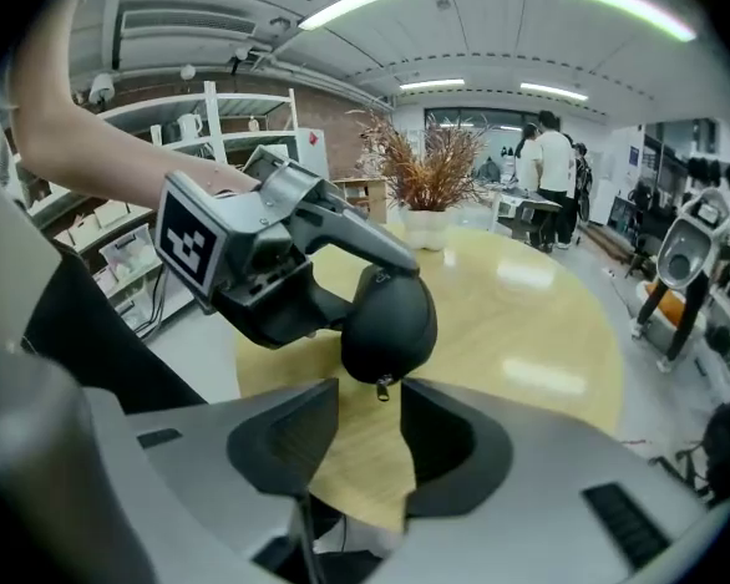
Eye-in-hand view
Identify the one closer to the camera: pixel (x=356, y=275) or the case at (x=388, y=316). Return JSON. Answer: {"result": "case at (x=388, y=316)"}
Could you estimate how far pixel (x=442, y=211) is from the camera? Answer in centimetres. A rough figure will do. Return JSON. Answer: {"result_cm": 31}
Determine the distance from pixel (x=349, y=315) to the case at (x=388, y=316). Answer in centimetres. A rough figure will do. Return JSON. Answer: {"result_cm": 3}
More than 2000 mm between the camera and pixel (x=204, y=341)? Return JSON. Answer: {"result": false}
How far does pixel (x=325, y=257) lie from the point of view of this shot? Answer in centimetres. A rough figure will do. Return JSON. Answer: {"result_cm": 39}
